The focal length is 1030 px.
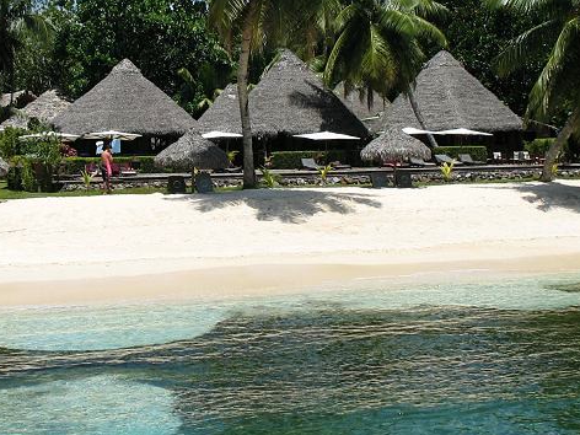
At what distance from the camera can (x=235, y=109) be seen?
37.7 m

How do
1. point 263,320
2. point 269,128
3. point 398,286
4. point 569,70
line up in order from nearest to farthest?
point 263,320, point 398,286, point 569,70, point 269,128

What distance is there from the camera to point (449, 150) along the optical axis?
129ft

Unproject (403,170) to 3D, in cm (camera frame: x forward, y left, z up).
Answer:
(3004, -325, 138)

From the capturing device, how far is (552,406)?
1125 cm

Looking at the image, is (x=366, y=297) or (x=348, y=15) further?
(x=348, y=15)

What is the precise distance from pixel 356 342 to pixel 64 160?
1836 cm

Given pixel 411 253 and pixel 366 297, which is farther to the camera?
pixel 411 253

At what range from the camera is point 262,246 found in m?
22.3

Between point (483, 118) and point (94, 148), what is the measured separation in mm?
15018

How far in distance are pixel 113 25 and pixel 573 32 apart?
2617cm

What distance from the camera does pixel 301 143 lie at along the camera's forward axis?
38476mm

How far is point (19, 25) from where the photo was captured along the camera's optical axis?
40731 millimetres

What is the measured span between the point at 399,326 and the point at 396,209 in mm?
10112

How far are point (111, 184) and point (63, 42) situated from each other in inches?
899

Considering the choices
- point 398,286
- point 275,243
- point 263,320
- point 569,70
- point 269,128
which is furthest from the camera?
point 269,128

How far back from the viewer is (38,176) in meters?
29.0

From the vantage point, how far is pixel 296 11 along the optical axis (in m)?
25.8

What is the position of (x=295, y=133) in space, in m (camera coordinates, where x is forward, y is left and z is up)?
(36.49, -0.19, 2.98)

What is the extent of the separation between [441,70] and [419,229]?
19.4 m

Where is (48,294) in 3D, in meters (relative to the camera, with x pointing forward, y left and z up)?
(17.52, 4.13, -1.32)

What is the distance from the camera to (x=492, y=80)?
167 ft

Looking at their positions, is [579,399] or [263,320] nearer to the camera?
[579,399]
